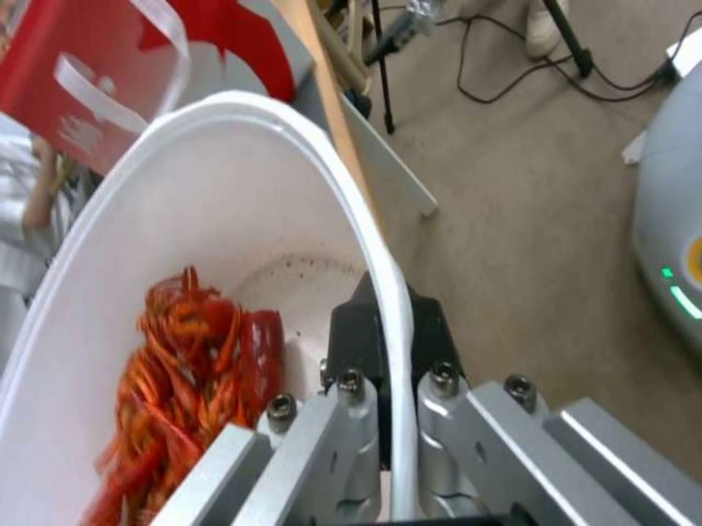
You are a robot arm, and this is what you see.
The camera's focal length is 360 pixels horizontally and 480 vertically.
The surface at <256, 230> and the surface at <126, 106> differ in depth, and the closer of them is the surface at <256, 230>.
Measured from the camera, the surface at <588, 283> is 95 centimeters away.
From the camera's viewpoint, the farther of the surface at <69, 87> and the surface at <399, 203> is the surface at <399, 203>.
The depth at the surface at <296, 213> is 21 centimeters.
